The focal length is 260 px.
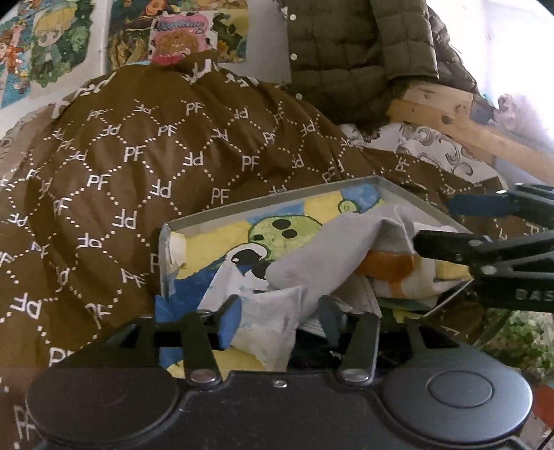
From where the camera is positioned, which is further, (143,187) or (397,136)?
(397,136)

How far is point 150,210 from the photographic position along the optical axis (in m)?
0.317

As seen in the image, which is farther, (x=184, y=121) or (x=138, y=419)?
(x=184, y=121)

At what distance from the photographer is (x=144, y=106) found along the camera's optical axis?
0.367 meters

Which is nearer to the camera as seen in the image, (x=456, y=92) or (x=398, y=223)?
(x=398, y=223)

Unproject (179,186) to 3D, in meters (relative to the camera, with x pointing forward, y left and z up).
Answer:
(0.355, 0.147, 0.078)

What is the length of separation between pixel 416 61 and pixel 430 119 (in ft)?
0.492

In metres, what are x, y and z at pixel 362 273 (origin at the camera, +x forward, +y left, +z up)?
(0.231, -0.076, -0.032)

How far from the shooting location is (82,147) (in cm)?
29.8

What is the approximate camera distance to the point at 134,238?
0.949 ft

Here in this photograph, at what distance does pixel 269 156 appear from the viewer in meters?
0.430

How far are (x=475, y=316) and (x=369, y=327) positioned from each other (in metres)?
0.223

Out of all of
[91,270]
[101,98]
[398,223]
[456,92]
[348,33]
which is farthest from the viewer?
[348,33]

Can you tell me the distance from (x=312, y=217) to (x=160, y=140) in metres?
0.263

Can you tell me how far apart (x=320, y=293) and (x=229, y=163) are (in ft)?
0.940

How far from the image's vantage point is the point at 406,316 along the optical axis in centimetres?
19.8

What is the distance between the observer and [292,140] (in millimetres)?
466

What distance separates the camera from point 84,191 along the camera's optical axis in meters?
0.265

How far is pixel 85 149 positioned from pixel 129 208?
0.460 feet

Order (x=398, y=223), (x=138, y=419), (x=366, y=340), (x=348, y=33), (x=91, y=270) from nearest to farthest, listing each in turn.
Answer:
(x=138, y=419), (x=366, y=340), (x=398, y=223), (x=91, y=270), (x=348, y=33)

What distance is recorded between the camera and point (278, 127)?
0.466m

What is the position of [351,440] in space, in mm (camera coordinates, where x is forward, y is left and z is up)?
(38, -14, -40)

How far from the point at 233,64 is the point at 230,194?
0.710 meters
